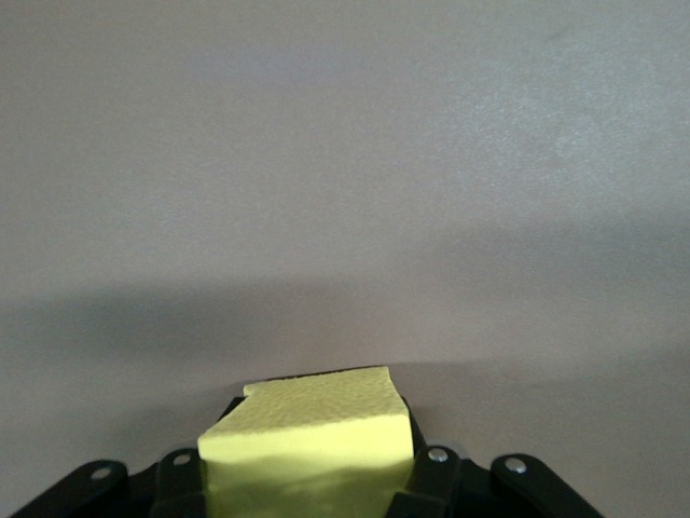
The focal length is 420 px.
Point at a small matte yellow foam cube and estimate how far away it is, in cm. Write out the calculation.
Position in the image: (317, 445)
Endpoints: (206, 465), (411, 437)
Size in pixels = sqrt((411 - 206)^2 + (465 - 437)^2) = 207 px
Actual size: about 5.7 cm
Depth = focal length * actual size / size in pixels = 420 * 5.7 / 207 = 11.6 cm
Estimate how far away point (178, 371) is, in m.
0.179
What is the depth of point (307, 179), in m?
0.168
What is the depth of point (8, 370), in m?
0.185
